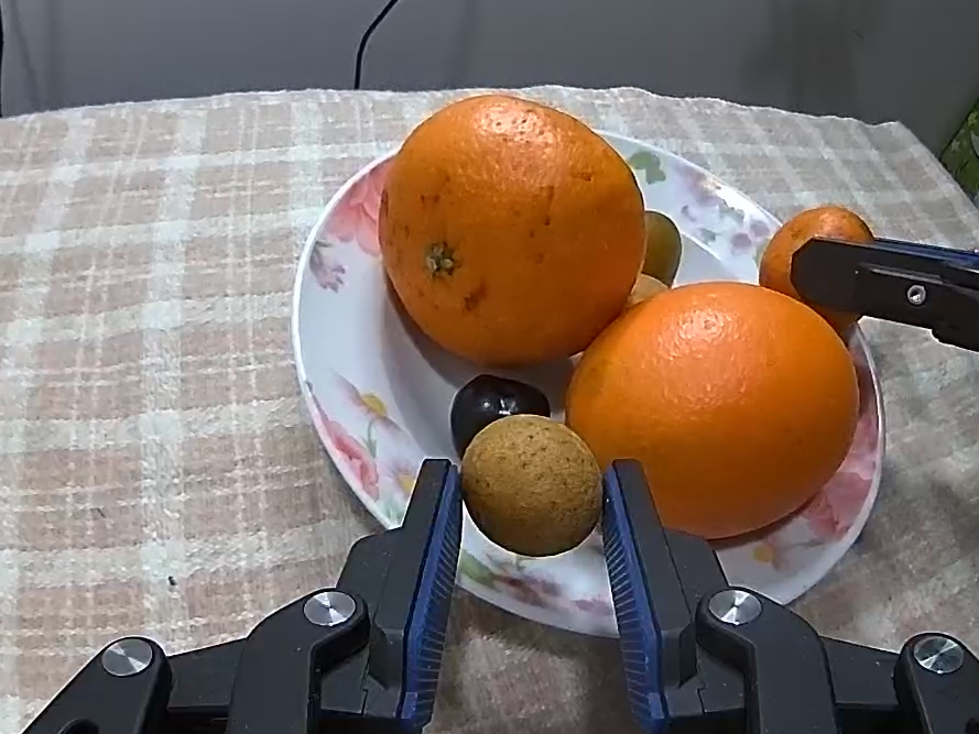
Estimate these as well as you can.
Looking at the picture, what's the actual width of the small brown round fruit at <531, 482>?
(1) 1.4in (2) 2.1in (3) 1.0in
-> (3) 1.0in
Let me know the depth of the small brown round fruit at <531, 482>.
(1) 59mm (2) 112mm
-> (2) 112mm
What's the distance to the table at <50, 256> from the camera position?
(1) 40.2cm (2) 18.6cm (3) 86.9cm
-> (2) 18.6cm
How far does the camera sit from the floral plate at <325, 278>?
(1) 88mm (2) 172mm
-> (2) 172mm
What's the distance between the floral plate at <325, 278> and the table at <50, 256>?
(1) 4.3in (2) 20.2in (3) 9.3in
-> (1) 4.3in
